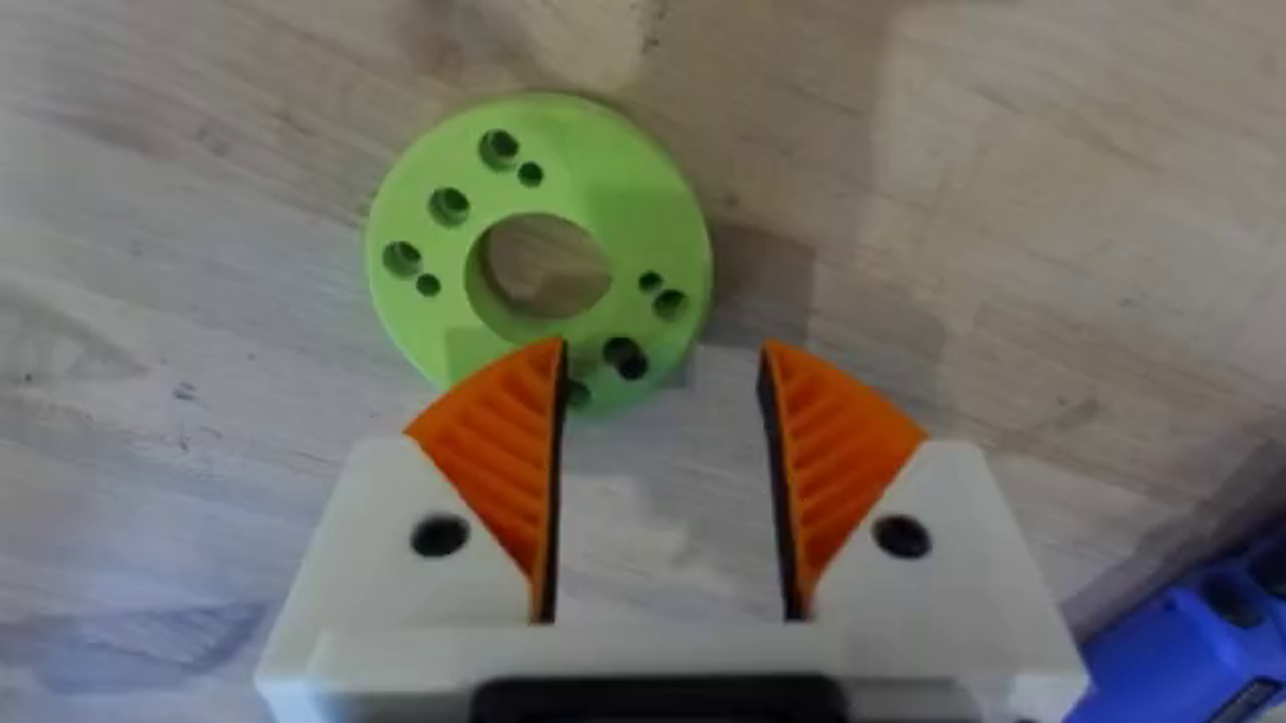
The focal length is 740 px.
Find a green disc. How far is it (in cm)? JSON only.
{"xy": [537, 153], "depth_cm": 17.3}
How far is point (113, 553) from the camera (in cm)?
25.8
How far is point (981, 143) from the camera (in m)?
0.191
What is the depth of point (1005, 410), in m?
0.231
